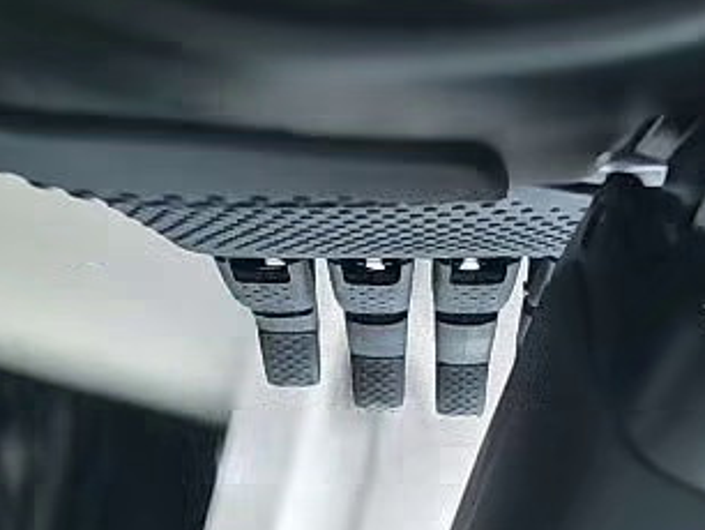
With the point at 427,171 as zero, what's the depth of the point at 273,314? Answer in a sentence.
The point at 273,314 is farther by 10 cm.
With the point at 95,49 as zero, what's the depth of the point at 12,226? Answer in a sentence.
The point at 12,226 is farther by 37 cm.
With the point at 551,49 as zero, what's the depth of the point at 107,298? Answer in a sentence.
The point at 107,298 is farther by 36 cm.
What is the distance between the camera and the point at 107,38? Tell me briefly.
Looks like 6 cm.
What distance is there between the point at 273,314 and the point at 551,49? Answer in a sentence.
They're about 12 cm apart.
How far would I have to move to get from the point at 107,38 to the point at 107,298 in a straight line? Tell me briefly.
Around 38 cm, point to point.
